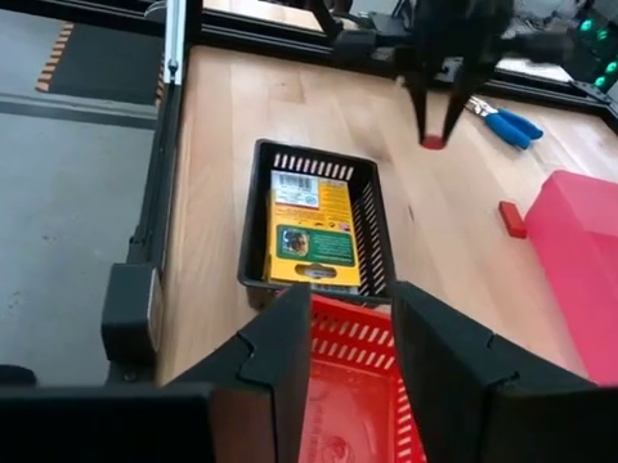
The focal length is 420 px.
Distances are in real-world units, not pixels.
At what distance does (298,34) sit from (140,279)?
1.591 feet

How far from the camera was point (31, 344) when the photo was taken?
1.053 m

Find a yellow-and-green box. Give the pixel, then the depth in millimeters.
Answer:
(309, 232), 337 millimeters

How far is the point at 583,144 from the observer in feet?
2.124

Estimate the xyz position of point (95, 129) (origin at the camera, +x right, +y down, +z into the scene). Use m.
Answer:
(-0.806, -0.388, 1.589)

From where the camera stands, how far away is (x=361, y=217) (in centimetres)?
37.4

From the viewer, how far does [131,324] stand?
0.766 feet

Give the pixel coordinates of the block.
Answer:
(434, 139)

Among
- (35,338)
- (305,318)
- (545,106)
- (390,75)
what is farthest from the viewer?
(35,338)

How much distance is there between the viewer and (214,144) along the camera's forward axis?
435mm

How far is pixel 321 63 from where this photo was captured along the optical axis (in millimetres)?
601

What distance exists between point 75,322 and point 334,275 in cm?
104.2

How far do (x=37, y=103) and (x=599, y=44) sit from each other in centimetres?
372.0

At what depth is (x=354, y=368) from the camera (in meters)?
0.300

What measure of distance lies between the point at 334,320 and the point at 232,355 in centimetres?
21.3

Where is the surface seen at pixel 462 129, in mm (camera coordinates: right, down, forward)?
(217, -144, 582)

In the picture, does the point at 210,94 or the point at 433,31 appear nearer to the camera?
the point at 433,31

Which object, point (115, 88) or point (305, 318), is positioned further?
point (115, 88)

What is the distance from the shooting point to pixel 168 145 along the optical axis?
0.414 meters
